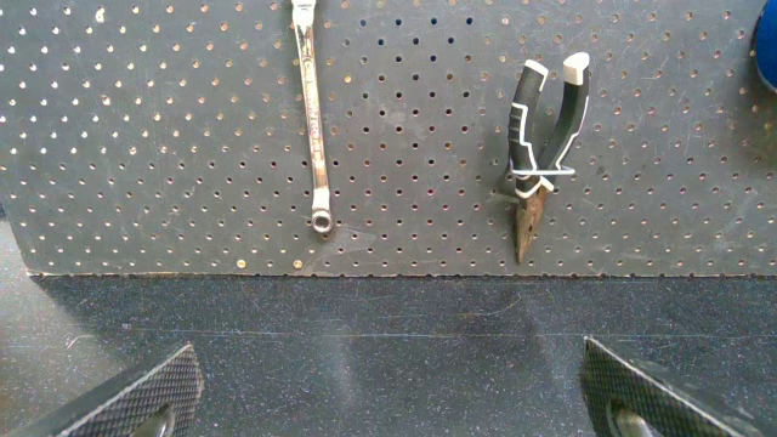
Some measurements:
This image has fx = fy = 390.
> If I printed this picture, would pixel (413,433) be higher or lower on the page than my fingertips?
lower
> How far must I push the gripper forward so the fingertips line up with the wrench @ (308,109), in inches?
9.3 inches
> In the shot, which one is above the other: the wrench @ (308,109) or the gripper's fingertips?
the wrench @ (308,109)
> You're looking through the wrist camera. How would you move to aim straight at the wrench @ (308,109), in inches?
2.8 inches left / 0.6 inches up
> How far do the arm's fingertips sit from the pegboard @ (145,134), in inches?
12.5 inches
